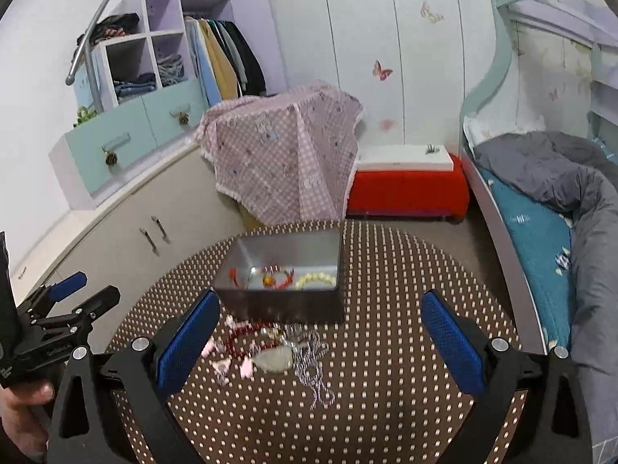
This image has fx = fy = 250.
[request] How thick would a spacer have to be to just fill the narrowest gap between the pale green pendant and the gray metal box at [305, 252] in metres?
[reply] ~0.03 metres
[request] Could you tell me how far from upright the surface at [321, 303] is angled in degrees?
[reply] ~1°
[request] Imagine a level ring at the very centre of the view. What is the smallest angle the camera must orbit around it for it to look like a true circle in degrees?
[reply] ~53°
